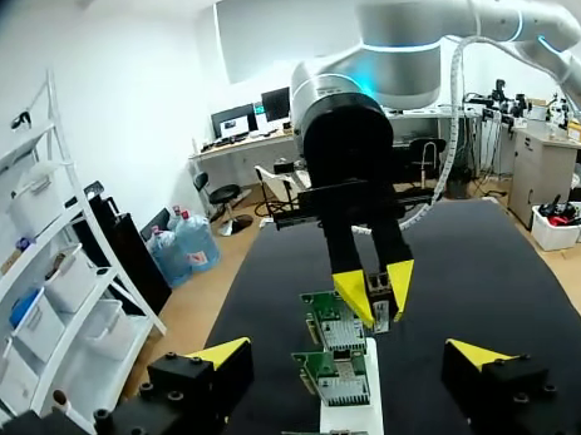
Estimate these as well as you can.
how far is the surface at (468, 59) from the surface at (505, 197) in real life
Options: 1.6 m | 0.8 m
1.6 m
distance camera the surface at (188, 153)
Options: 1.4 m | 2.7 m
2.7 m
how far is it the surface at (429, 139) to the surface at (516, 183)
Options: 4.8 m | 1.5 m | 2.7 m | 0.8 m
0.8 m
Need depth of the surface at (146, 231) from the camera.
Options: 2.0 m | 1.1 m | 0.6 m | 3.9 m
2.0 m
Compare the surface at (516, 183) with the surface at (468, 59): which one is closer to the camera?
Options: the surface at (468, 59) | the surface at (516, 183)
the surface at (516, 183)
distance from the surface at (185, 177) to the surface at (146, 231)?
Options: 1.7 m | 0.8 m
0.8 m
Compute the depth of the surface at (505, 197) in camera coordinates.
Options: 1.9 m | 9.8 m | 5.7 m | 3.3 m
1.9 m
